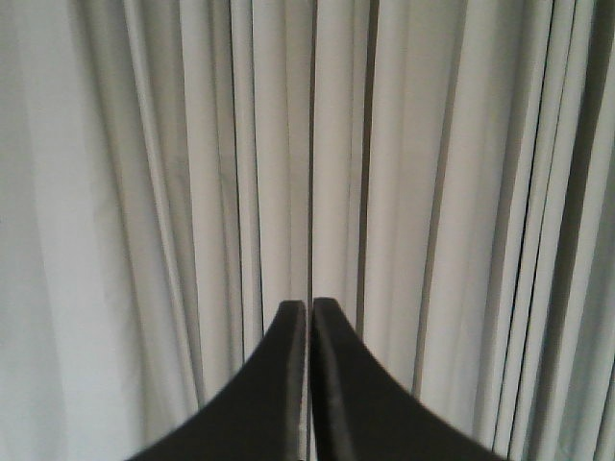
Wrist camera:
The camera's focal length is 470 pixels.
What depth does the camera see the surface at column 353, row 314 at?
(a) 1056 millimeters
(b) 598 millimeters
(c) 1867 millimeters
(a)
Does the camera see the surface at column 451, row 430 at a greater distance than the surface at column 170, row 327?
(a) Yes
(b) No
(b)
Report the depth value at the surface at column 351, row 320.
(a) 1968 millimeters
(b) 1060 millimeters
(b)
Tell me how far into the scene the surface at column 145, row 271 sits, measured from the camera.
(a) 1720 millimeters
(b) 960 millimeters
(b)
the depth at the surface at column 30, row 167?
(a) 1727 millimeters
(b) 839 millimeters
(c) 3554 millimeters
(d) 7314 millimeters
(b)
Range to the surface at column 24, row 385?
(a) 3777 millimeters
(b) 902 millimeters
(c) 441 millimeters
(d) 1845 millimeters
(b)
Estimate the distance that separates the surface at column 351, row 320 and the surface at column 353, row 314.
15 millimeters.
